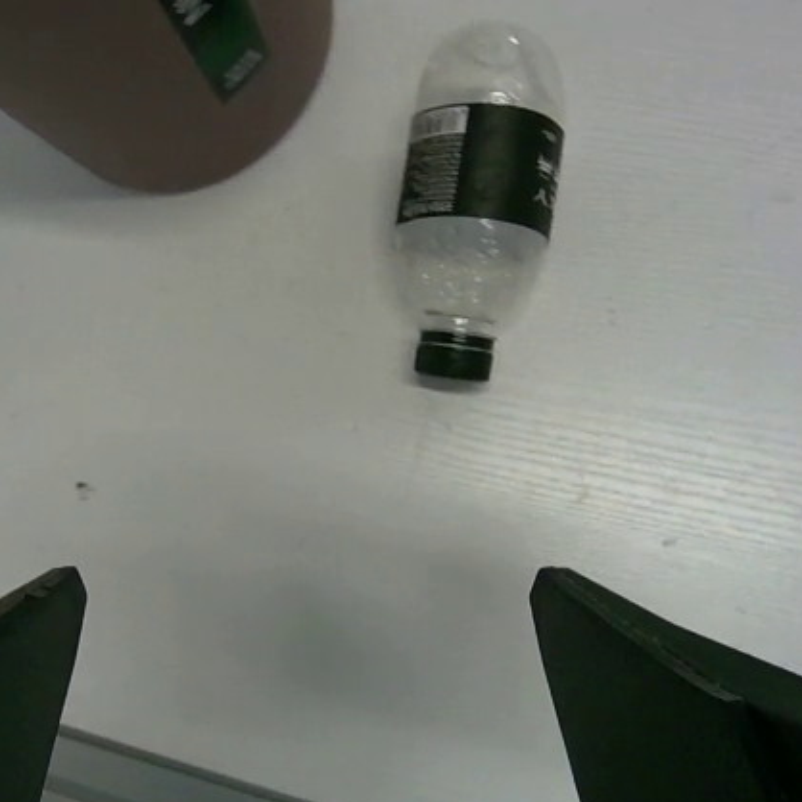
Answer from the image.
Operator: Is the bottle at (482, 173) on the gripper's line, within 3 cm? Answer yes or no.
Robot: no
Operator: In the direction the gripper is pointing, how far off is the bottle at (482, 173) (centimeters)?
Robot: about 18.1 cm
